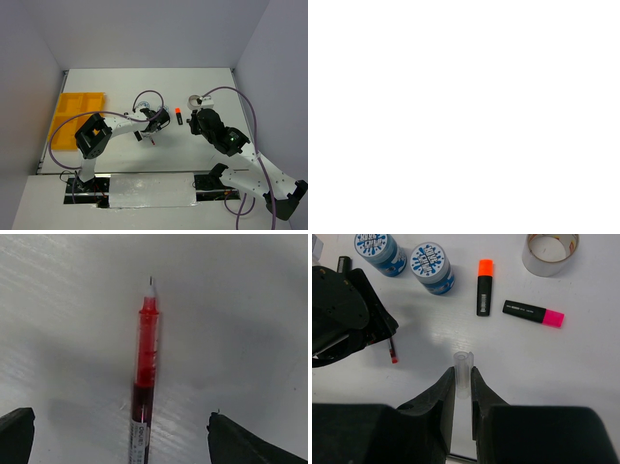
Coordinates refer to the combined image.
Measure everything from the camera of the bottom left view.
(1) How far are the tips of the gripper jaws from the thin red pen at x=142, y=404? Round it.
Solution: 2 centimeters
